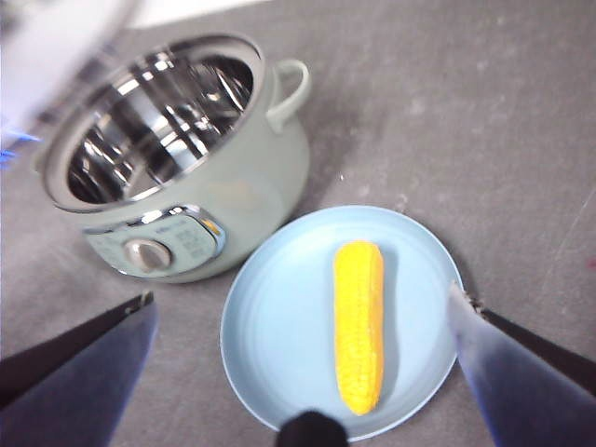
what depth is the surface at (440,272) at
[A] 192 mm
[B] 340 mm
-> B
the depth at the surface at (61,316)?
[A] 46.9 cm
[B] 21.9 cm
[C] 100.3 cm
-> A
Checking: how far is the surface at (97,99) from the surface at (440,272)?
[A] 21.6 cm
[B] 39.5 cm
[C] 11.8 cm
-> B
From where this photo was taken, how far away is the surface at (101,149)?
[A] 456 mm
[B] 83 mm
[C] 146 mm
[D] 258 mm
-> A
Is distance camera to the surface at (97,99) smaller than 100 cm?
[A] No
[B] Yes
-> B
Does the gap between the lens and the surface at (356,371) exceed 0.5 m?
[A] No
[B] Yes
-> A
